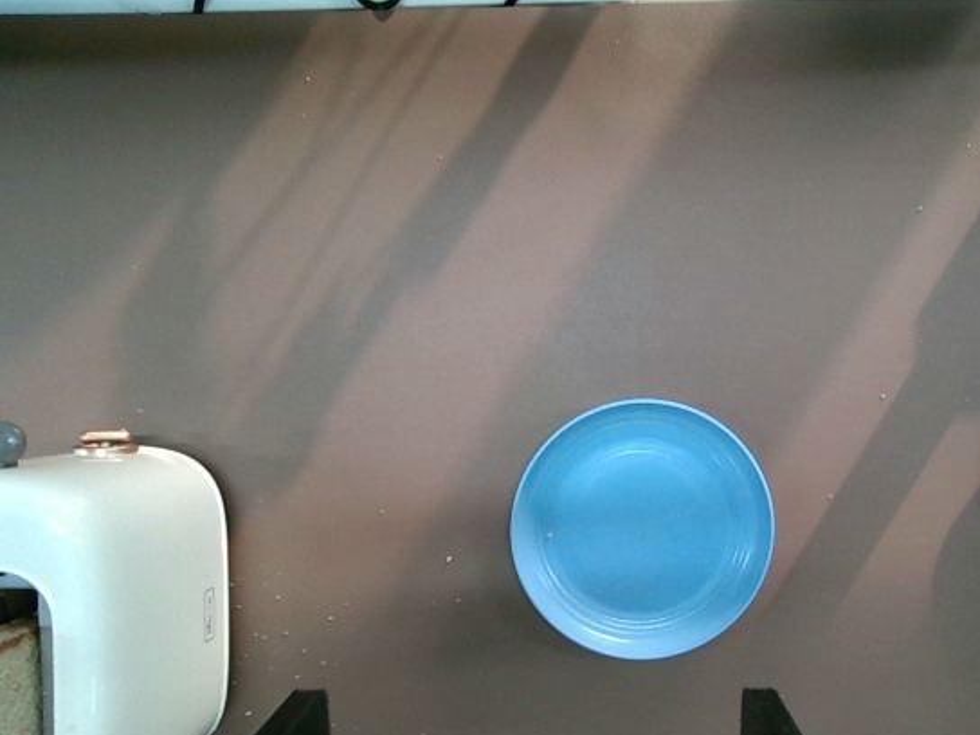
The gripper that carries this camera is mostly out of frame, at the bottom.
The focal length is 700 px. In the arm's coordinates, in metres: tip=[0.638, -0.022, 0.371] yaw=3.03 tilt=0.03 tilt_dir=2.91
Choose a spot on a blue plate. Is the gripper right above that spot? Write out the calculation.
Blue plate: pixel (644, 528)
Spot straight below the gripper: (552, 475)
Error right in the picture ≈ 0.069 m
Error up in the picture ≈ -0.044 m
Picture right, in the arm's axes = (cos(yaw), sin(yaw)) = (cos(3.03), sin(3.03)) = (-0.994, 0.111)
Picture up, in the arm's axes = (-sin(yaw), cos(yaw)) = (-0.111, -0.994)
Move = error right * picture right + error up * picture up = 0.069 * (-0.994, 0.111) + (-0.044) * (-0.111, -0.994) = (-0.064, 0.051) m
New position = tip + move = (0.638, -0.022) + (-0.064, 0.051) = (0.574, 0.029) m
Distance to move = sqrt((-0.064)^2 + 0.051^2) = 0.082 m
Lined up (within 0.02 m)? 0.082 >= 0.02, so no
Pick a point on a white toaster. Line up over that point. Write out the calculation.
White toaster: pixel (117, 611)
Spot straight below the gripper: (552, 475)
Error right in the picture ≈ -0.248 m
Error up in the picture ≈ -0.052 m
Picture right, in the arm's axes = (cos(yaw), sin(yaw)) = (cos(3.03), sin(3.03)) = (-0.994, 0.111)
Picture up, in the arm's axes = (-sin(yaw), cos(yaw)) = (-0.111, -0.994)
Move = error right * picture right + error up * picture up = -0.248 * (-0.994, 0.111) + (-0.052) * (-0.111, -0.994) = (0.252, 0.024) m
New position = tip + move = (0.638, -0.022) + (0.252, 0.024) = (0.890, 0.002) m
Distance to move = sqrt(0.252^2 + 0.024^2) = 0.253 m
Lined up already (within 0.02 m)? 0.253 >= 0.02, so no
